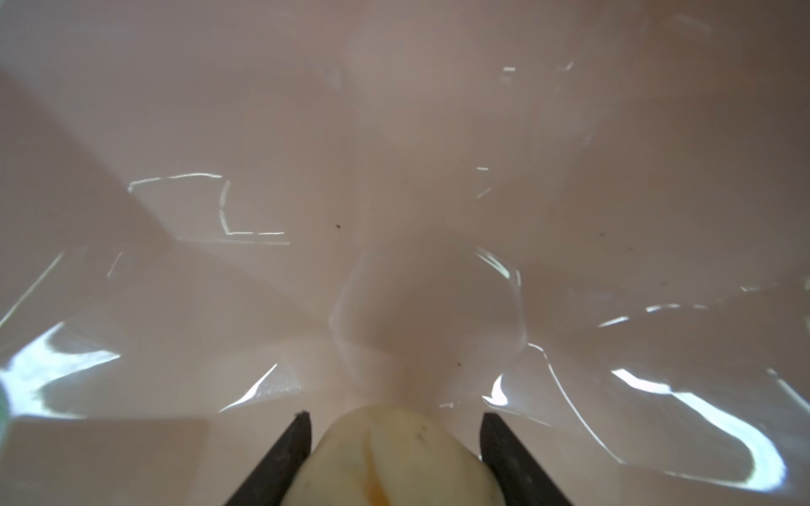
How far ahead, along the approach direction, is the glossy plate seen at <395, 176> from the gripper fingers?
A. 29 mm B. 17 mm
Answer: B. 17 mm
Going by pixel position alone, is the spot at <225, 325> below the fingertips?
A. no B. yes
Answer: A. no
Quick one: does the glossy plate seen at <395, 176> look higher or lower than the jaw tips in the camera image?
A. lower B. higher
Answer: B. higher
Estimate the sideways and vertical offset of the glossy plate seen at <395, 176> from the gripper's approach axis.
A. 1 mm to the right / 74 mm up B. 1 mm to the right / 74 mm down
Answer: A. 1 mm to the right / 74 mm up
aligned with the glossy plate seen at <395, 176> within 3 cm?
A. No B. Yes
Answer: A. No
